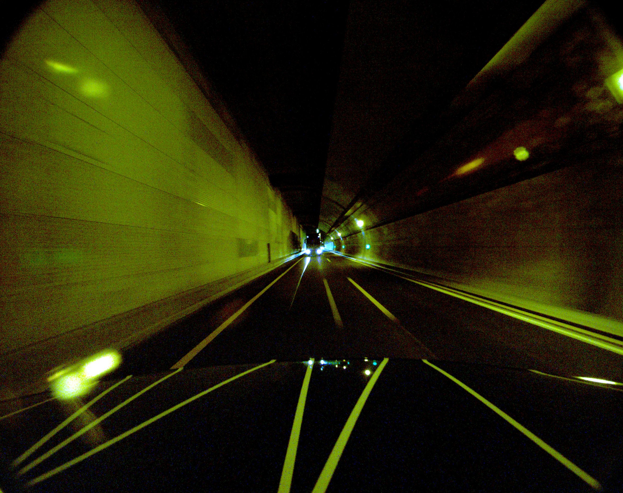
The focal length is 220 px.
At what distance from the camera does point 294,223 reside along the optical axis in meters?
41.9

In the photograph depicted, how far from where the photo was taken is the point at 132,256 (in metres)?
4.62

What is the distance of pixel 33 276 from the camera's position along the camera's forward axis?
9.74ft

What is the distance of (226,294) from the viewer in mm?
7385

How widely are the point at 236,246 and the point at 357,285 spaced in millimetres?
6123

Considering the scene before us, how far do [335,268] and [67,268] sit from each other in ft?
48.1

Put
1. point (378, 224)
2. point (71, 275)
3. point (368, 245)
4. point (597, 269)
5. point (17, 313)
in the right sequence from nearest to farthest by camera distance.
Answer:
point (17, 313) < point (71, 275) < point (597, 269) < point (378, 224) < point (368, 245)

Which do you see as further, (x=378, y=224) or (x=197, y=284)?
(x=378, y=224)

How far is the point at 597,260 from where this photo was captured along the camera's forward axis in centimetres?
429

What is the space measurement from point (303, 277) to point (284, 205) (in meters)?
19.0

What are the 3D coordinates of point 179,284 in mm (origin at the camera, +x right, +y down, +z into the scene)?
(-3741, 1004, 6130)

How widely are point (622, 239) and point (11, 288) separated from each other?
31.2ft

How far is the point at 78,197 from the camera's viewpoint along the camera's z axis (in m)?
3.60

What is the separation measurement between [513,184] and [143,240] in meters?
9.28

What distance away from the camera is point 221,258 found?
29.2ft

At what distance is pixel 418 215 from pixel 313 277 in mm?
6253

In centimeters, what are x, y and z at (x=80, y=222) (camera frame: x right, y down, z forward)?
(-384, -43, 361)

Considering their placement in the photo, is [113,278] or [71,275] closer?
[71,275]

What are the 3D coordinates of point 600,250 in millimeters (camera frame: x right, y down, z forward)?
(5587, 33, 4245)

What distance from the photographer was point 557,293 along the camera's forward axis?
4856 millimetres

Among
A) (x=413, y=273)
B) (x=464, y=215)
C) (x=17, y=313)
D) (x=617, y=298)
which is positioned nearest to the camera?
(x=17, y=313)

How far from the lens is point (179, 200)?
6.33 meters

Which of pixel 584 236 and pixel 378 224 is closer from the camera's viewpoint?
pixel 584 236
